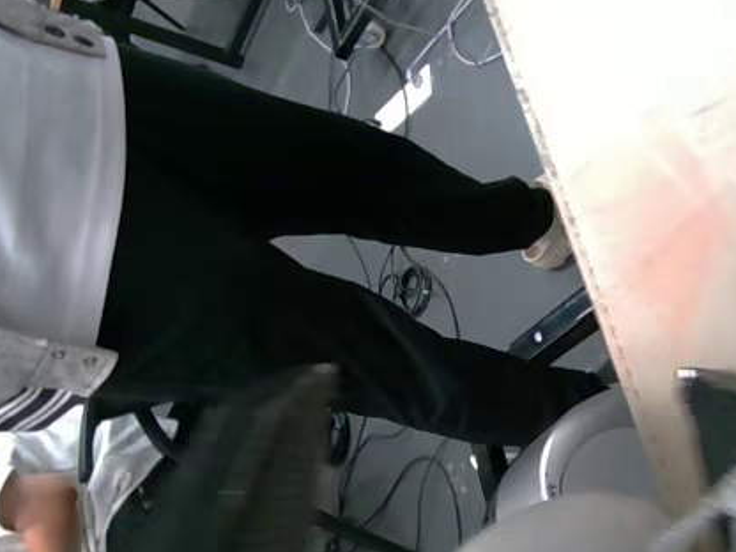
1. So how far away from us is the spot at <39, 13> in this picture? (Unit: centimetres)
~57.4cm.
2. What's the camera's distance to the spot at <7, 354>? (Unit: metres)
~0.502m.
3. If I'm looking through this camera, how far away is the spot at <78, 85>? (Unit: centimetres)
~55.7cm.
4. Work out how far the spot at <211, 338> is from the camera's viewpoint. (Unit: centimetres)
~57.4cm.
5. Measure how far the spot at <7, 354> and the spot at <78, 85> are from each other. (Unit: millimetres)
~207mm.
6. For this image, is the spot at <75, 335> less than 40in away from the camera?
Yes.
